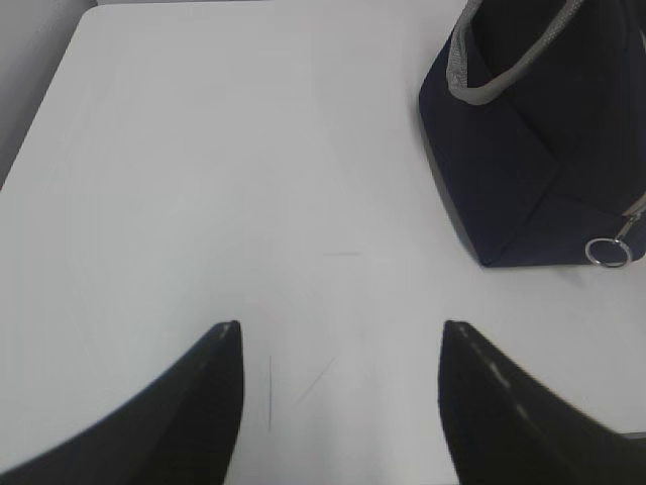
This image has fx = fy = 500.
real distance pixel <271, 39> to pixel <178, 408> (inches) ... 24
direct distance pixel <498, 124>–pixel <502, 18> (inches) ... 3
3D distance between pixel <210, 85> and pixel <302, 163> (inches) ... 6
